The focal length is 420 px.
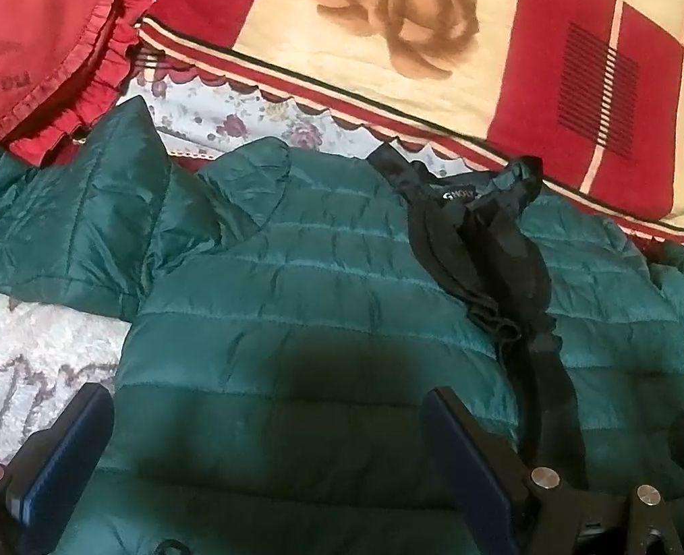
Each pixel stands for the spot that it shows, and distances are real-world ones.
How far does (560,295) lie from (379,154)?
0.697 feet

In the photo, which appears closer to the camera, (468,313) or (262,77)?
(468,313)

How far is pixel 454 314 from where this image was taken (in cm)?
24.9

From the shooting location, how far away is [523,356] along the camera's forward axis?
22.5 centimetres

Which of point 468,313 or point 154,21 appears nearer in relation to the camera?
point 468,313

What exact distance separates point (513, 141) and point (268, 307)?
322 millimetres

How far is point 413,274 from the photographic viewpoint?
275mm

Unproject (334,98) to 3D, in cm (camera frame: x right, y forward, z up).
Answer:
(-0.3, 38.2, 17.5)

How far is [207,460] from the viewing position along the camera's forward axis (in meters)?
0.161

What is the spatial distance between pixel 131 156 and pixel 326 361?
0.180 m

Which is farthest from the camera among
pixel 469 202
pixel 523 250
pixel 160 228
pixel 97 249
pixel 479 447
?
pixel 469 202

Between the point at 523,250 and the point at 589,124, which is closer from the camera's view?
the point at 523,250

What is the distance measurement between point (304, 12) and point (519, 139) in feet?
0.835

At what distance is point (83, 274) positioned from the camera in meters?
0.200

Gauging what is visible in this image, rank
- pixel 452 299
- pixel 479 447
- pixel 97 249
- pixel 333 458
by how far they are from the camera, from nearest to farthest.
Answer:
pixel 479 447 < pixel 333 458 < pixel 97 249 < pixel 452 299

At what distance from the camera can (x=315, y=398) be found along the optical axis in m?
0.189

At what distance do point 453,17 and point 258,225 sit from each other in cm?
30.5

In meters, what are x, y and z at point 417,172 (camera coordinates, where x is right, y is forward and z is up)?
(0.073, 0.377, 0.097)

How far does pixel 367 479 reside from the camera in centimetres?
16.4

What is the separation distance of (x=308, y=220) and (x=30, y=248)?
19.9 cm

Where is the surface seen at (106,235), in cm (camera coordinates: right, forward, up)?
(-13.3, 20.9, 2.5)

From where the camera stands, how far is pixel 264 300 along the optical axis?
229 mm

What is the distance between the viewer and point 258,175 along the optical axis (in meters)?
0.331
